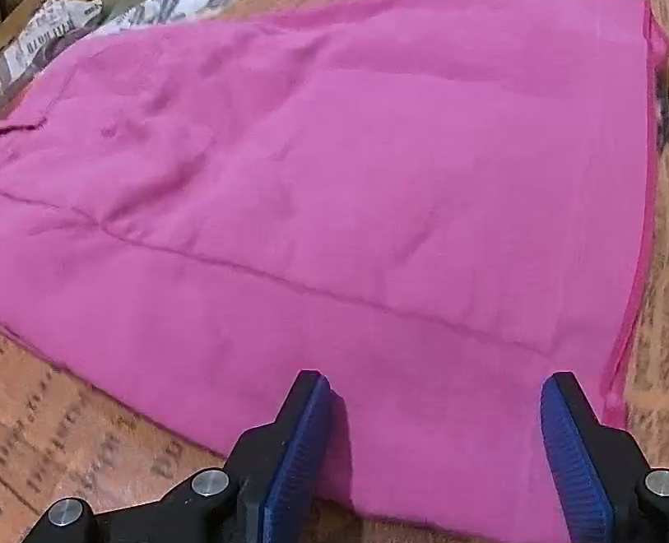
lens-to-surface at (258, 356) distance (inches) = 5
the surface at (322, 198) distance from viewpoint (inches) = 7
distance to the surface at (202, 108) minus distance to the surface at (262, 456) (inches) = 5
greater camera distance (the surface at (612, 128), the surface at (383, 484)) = surface at (612, 128)
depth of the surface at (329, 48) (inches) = 9
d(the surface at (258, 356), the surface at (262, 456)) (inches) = 2
